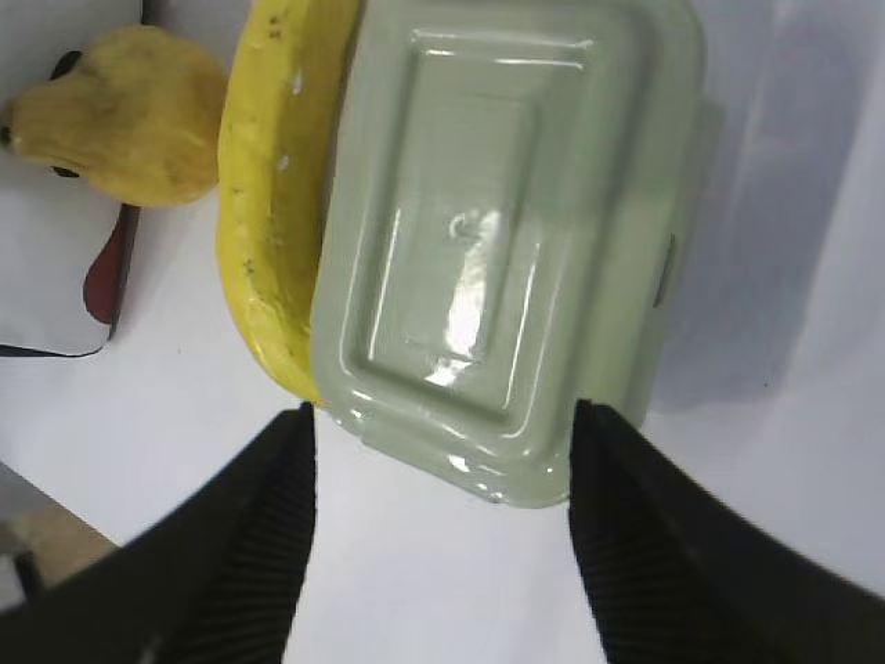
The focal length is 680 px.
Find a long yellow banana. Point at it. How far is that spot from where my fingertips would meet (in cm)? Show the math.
Where the fingertips would meet: at (439, 449), depth ≈ 12.1 cm
Long yellow banana: at (286, 79), depth ≈ 24.9 cm
Forward = object depth - fingertip depth = 24.9 - 12.1 = 12.8 cm
Right of the fingertips ≈ -5.7 cm
Down from the fingertips ≈ -10.8 cm
Distance = sqrt(forward^2 + right^2 + down^2) = sqrt(12.8^2 + (-5.7)^2 + (-10.8)^2) = 17.7 cm
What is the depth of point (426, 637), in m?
0.27
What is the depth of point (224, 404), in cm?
32.3
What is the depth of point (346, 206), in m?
0.20
